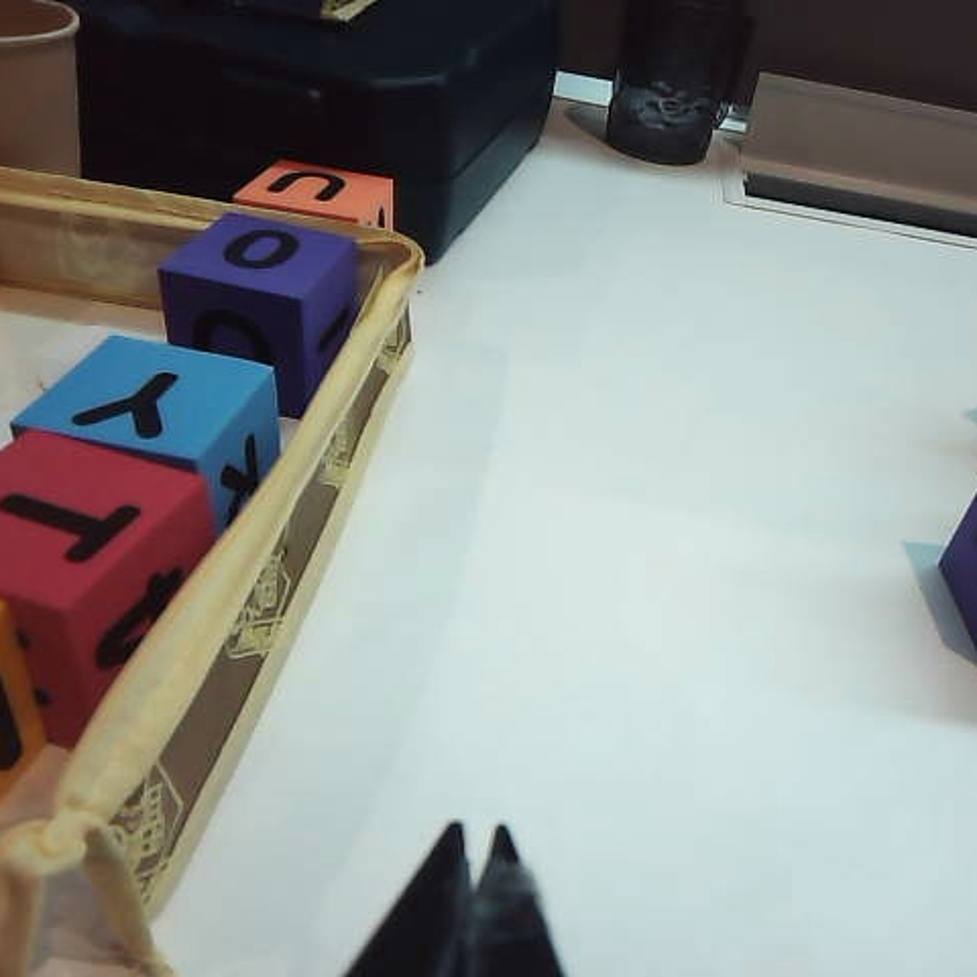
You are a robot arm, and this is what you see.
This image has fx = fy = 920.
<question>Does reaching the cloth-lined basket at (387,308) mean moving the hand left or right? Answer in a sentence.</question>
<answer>To bring the tool in line with the cloth-lined basket at (387,308), nudge it left.</answer>
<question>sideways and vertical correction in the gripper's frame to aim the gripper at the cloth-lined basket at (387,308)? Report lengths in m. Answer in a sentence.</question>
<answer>It's 0.056m to the left and 0.022m down in the gripper's frame.</answer>
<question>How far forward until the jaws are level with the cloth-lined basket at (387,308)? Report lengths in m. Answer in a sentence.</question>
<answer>Ignoring sideways offset, the cloth-lined basket at (387,308) is ahead of the fingertips along the approach axis by 0.251m.</answer>
